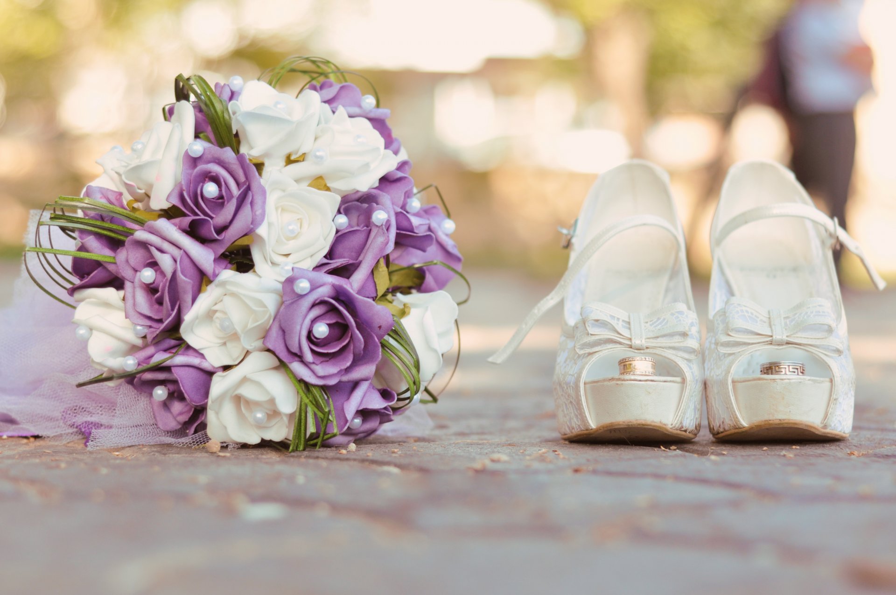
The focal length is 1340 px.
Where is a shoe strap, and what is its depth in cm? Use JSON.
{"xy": [574, 272], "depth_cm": 85.8}
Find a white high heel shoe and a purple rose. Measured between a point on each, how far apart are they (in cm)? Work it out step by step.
White high heel shoe: pixel (626, 316), depth ≈ 81.8 cm
Purple rose: pixel (328, 331), depth ≈ 75.6 cm
Difference across the image ≈ 17.7 cm
Depth difference = 81.8 - 75.6 = 6.2 cm
Total distance = √(difference across the image² + depth difference²) = √(17.7² + 6.2²) = 18.8 cm
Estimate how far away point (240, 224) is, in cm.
75.8
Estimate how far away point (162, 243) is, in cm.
76.0
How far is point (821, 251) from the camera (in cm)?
90.0
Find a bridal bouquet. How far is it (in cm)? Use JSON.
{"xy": [258, 262], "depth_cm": 77.1}
